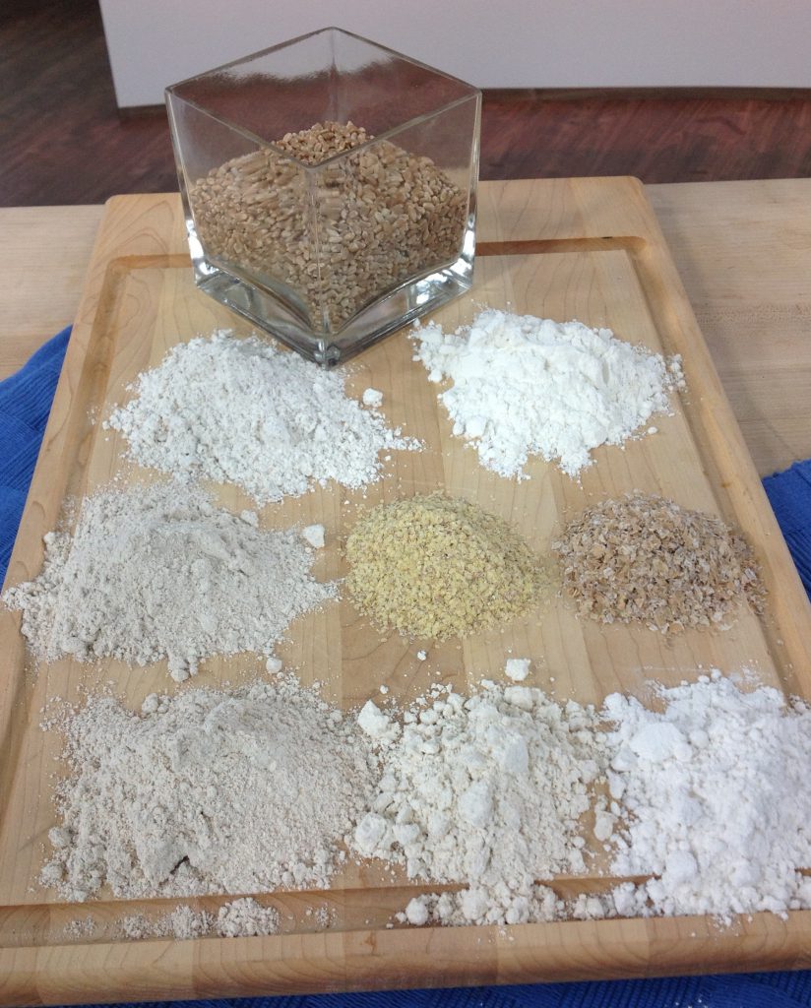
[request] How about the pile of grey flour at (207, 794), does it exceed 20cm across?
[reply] No.
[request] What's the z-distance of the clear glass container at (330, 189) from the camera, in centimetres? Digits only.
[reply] 66.8
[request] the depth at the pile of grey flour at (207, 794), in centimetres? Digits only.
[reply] 55.2
